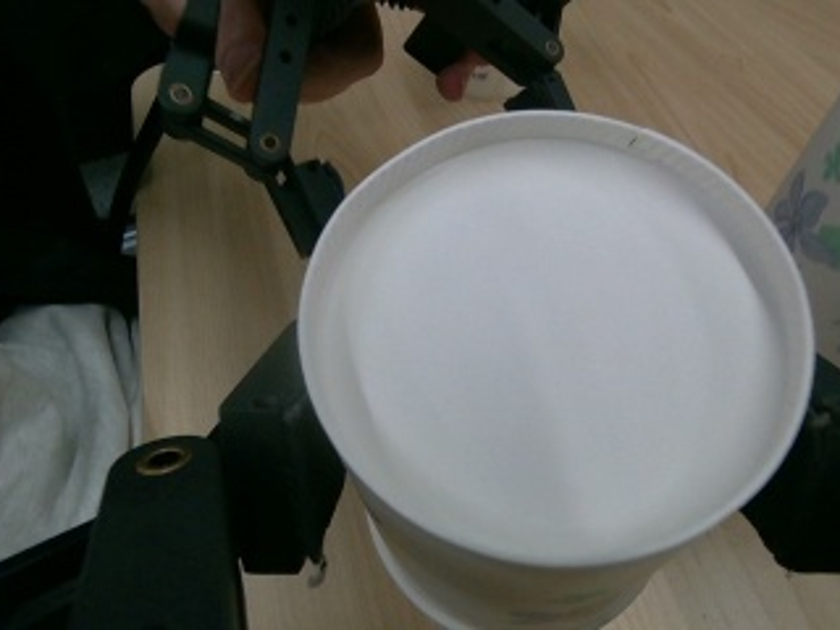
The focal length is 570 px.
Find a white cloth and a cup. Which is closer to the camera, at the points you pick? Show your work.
White cloth: at (30, 392), depth ≈ 24.1 cm
Cup: at (555, 329), depth ≈ 7.4 cm
Comparison: 7.4 < 24.1
Closer to the camera: cup
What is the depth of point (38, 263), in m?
0.304
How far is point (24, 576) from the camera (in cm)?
19.8
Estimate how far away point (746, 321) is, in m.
0.074
